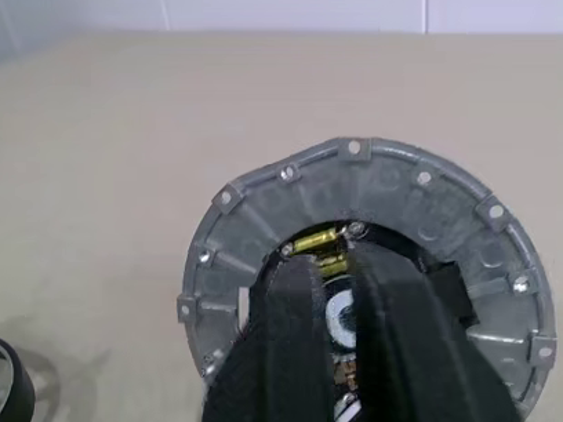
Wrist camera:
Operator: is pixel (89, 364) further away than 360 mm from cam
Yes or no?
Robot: no
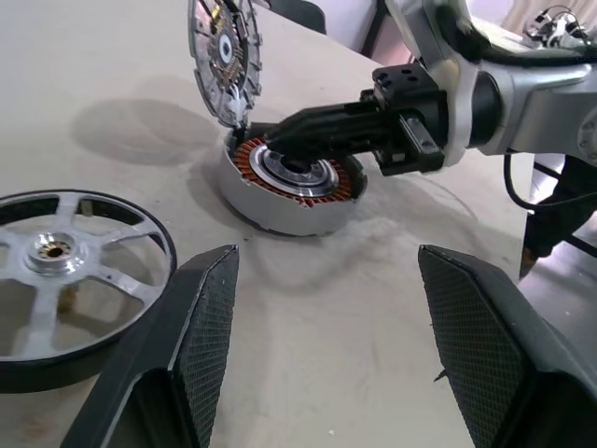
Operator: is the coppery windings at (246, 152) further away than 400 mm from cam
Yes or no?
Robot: no
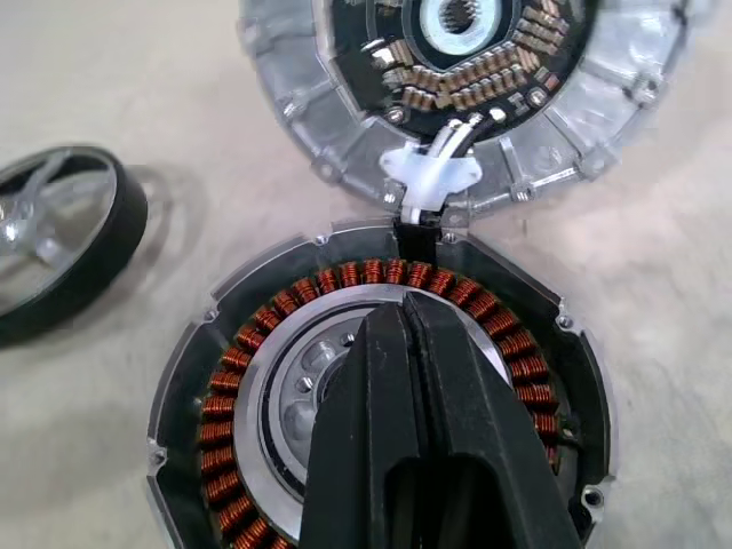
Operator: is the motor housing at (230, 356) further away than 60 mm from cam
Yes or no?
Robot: yes
